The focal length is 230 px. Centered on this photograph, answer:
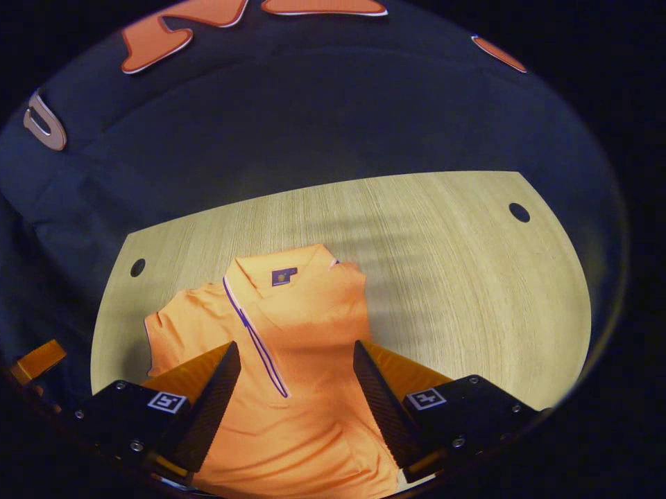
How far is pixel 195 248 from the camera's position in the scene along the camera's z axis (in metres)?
0.378

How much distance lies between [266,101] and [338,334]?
1.188 feet

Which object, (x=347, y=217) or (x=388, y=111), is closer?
(x=388, y=111)

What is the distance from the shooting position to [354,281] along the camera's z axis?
0.940 ft

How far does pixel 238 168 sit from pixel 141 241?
1.188 feet

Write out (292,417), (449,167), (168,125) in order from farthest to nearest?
(449,167) > (168,125) > (292,417)

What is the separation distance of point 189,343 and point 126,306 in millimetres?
226

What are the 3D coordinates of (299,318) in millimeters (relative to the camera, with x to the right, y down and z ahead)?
(-41, 102, 275)

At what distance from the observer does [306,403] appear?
0.667ft

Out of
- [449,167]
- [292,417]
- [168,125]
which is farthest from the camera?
[449,167]

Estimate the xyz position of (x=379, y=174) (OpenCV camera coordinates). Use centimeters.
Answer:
(9.7, -16.9, 41.8)

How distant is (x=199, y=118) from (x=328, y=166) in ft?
0.788

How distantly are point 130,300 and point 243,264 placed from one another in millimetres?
297

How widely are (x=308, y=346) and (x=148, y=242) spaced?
47.7 centimetres

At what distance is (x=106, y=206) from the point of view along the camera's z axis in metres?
0.315

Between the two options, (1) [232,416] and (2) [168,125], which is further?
(2) [168,125]

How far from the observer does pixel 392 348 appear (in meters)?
0.243

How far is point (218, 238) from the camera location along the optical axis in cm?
38.6

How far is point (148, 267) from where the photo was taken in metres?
0.364

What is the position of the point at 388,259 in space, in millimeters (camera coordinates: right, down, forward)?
(82, 16, 320)

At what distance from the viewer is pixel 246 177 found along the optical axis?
0.374m

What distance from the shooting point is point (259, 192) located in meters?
0.423
